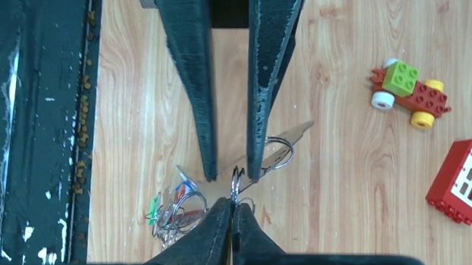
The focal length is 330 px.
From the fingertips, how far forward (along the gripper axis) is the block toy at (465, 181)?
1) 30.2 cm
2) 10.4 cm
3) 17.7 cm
3) 17.7 cm
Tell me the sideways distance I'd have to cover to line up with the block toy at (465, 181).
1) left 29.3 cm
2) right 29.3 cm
2) right 29.3 cm
